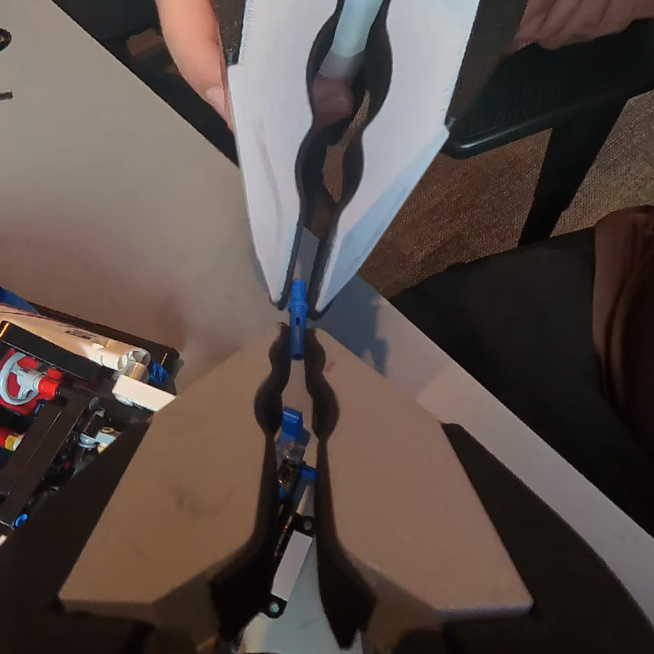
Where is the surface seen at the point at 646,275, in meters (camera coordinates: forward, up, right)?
(0.343, 0.030, 0.211)

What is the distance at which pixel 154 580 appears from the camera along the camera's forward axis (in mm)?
62

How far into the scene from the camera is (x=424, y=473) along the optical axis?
0.272 ft

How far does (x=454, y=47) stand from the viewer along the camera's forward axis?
0.148m

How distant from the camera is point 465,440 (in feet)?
0.300

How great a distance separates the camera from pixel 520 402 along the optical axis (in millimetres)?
328

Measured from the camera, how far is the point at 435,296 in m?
0.378

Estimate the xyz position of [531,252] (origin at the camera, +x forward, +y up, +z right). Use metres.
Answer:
(0.393, 0.053, 0.156)

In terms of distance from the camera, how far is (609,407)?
12.70 inches

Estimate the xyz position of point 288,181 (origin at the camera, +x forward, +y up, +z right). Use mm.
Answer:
(137, 38, -11)

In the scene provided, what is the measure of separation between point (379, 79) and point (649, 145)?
1.445m

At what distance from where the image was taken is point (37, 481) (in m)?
0.165

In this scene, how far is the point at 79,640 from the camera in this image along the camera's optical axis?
55mm
